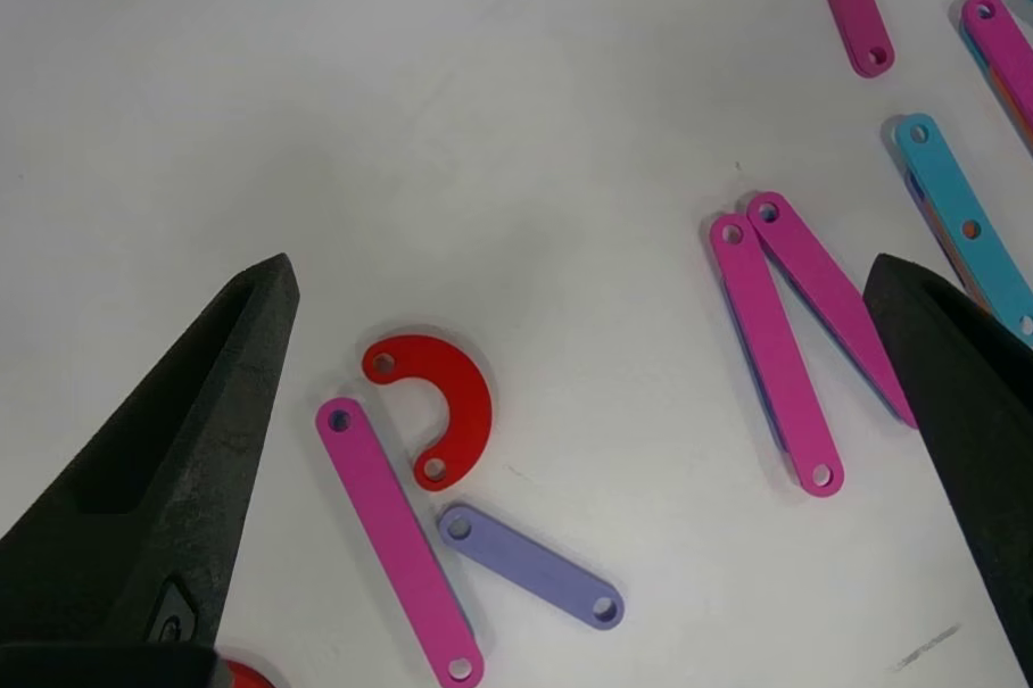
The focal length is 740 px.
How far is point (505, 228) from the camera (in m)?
0.329
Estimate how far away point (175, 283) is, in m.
0.317
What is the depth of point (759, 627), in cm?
32.0
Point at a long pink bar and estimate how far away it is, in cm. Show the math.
Position in the image: (787, 391)
Endpoints: (723, 216), (825, 495)
Span in pixels = sqrt((825 - 723)^2 + (495 - 216)^2) = 297 px
Real span ≈ 13.0 cm
Depth = focal length * real span / span in pixels = 740 * 13.0 / 297 = 32.4 cm
